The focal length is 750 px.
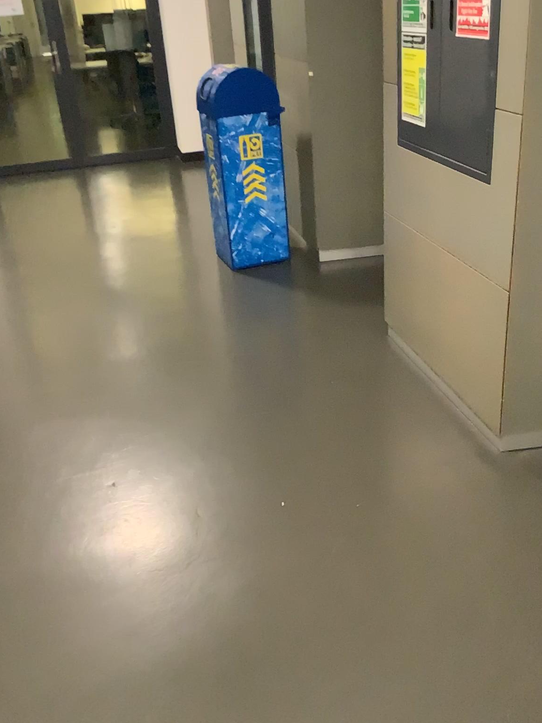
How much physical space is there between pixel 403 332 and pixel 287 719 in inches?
74.3

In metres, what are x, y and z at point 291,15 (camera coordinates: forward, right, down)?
(3.91, 0.11, -1.82)

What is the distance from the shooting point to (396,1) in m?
2.65

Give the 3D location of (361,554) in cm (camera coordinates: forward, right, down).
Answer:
(209, 25, 54)

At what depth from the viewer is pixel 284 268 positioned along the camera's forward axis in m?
4.32

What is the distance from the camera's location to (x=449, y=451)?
2.50 metres

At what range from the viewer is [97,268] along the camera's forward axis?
457 cm

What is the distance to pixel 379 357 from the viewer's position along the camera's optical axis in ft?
10.5

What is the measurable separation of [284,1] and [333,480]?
8.92 feet

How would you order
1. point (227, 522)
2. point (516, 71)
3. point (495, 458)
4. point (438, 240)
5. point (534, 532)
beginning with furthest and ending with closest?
1. point (438, 240)
2. point (495, 458)
3. point (227, 522)
4. point (534, 532)
5. point (516, 71)

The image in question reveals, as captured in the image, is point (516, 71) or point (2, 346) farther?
point (2, 346)

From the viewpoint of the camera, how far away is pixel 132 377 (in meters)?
3.19

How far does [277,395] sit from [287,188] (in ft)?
6.58

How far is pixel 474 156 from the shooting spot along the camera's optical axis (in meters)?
2.29

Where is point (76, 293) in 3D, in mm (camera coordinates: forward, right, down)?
(4199, -1086, -380)

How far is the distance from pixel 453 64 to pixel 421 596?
5.25 ft

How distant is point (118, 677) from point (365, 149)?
120 inches

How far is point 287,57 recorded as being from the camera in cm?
406

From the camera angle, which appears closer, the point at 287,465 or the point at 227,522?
the point at 227,522

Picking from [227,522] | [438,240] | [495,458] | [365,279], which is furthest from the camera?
[365,279]

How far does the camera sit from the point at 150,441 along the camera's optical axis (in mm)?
2718

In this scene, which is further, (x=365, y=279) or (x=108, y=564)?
(x=365, y=279)

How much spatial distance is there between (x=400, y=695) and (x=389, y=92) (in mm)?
2310
